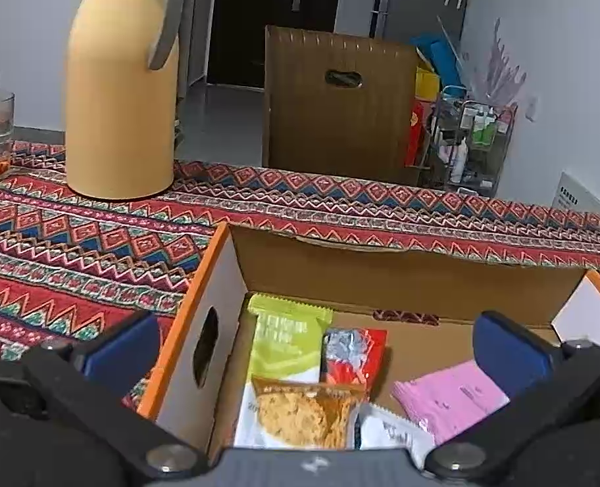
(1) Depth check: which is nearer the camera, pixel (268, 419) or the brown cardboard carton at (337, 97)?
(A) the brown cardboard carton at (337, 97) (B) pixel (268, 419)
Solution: (B)
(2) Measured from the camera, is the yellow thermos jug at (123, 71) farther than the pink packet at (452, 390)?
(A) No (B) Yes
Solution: (B)
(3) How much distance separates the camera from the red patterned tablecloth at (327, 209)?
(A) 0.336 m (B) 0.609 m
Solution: (B)
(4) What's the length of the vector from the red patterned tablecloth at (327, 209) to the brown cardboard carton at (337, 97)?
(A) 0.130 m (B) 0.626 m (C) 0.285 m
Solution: (B)
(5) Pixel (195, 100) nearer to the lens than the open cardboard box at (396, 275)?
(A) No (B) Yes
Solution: (A)
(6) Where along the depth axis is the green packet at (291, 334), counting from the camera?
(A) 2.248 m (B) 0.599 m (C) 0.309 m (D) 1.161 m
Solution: (C)
